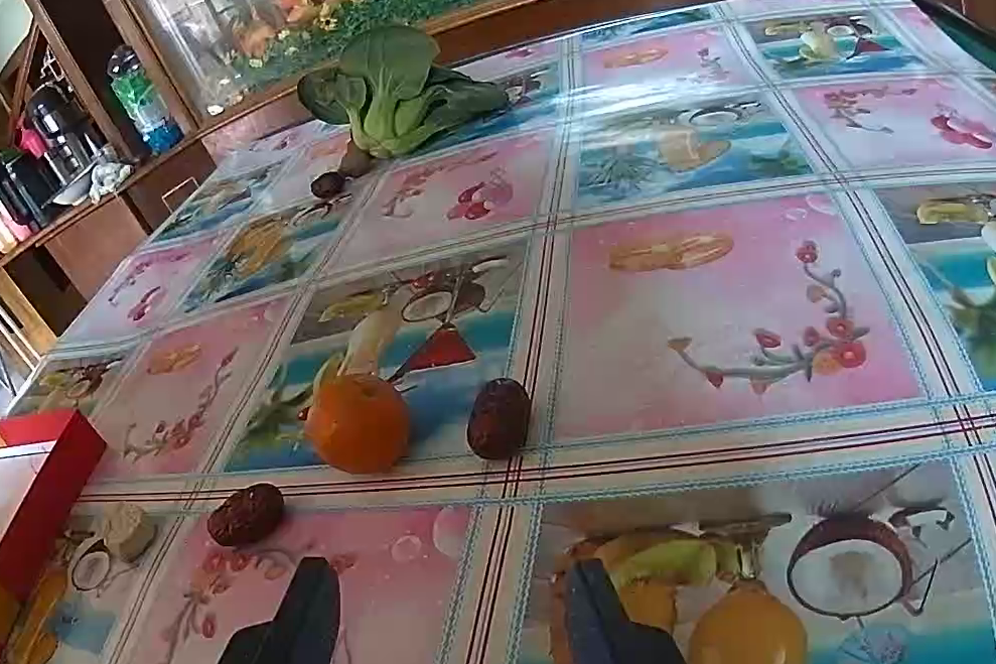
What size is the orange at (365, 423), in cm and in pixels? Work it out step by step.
True span ≈ 3.7 cm
Endpoints: (305, 423), (410, 423)
Span in pixels = 410 - 305 = 105 px
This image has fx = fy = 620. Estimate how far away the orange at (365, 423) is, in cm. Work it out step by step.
Depth = focal length · true span / span in pixels = 620 · 3.7 / 105 = 21.8 cm
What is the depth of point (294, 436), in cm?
25.4
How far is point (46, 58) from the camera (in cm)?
148.9
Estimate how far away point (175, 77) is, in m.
1.299
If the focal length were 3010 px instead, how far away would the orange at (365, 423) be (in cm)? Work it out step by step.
Depth = focal length · true span / span in pixels = 3010 · 3.7 / 105 = 106.1 cm
